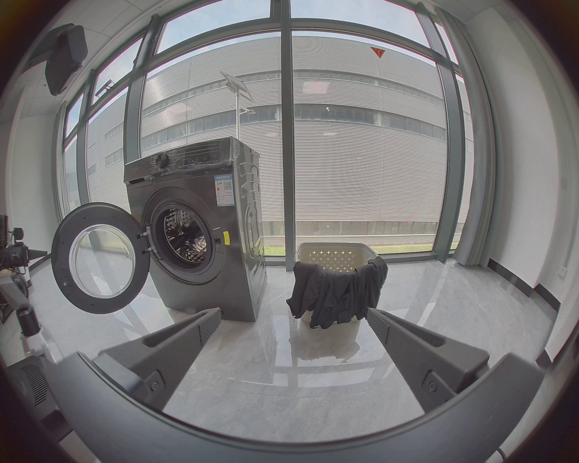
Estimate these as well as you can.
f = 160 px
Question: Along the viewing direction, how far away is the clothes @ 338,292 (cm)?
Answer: 58.3

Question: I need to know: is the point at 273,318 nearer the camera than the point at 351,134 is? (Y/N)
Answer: Y

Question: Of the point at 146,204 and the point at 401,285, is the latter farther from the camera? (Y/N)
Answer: Y

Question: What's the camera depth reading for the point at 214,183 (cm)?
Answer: 48.8

